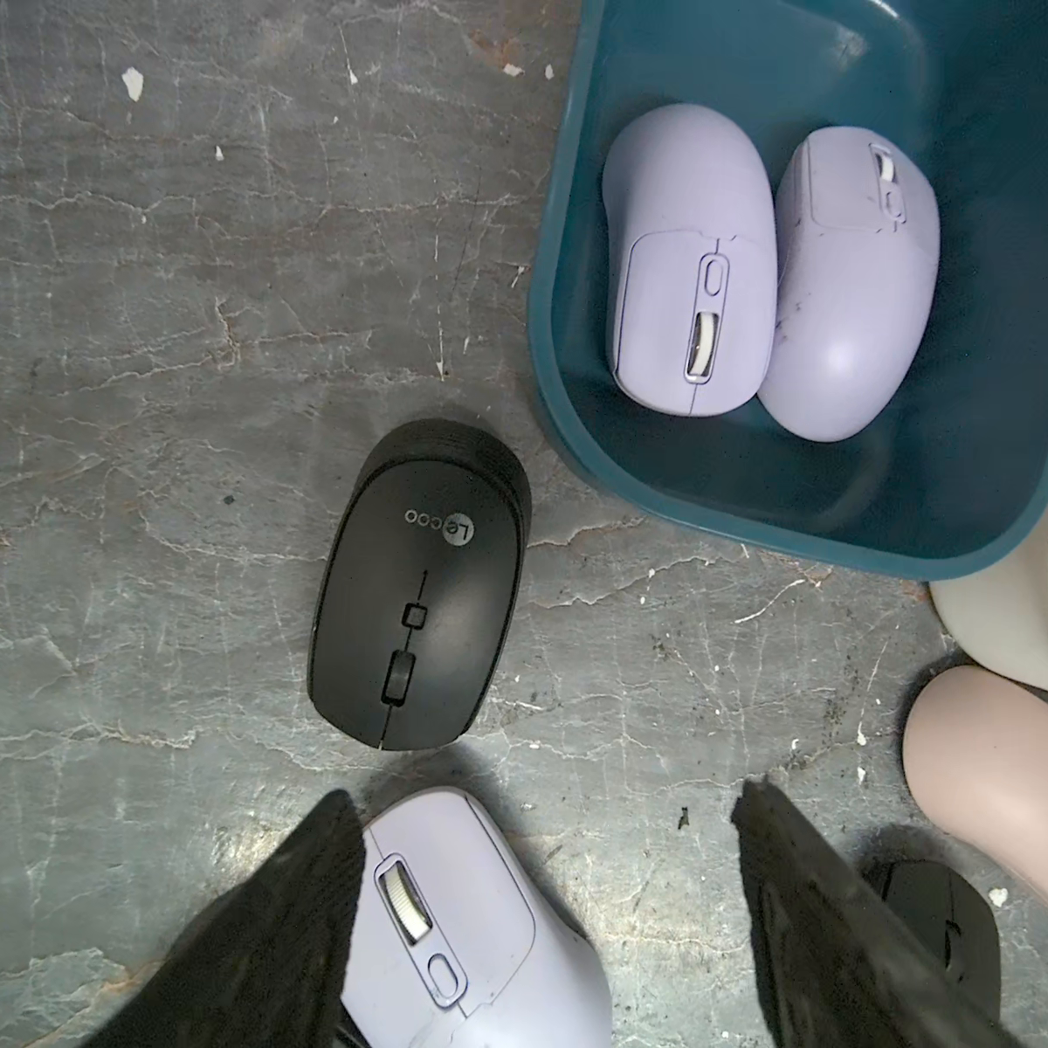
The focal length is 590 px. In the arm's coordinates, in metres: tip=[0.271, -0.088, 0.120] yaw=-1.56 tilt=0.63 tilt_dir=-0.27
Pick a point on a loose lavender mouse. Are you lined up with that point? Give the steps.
Loose lavender mouse: pixel (469, 927)
Spot straight below the gripper: (488, 701)
Error right in the picture ≈ -0.008 m
Error up in the picture ≈ -0.053 m
Picture right, in the arm's axes = (cos(yaw), sin(yaw)) = (cos(-1.56), sin(-1.56)) = (0.011, -1.000)
Picture up, in the arm's axes = (-sin(yaw), cos(yaw)) = (1.000, 0.011)
Move = error right × picture right + error up × picture up = -0.008 × (0.011, -1.000) + (-0.053) × (1.000, 0.011) = (-0.053, 0.007) m
New position = tip + move = (0.271, -0.088) + (-0.053, 0.007) = (0.218, -0.081) m
Length of the move = √((-0.053)² + 0.007²) = 0.053 m
Lined up (within 0.02 m)? 0.053 ≥ 0.02, so no
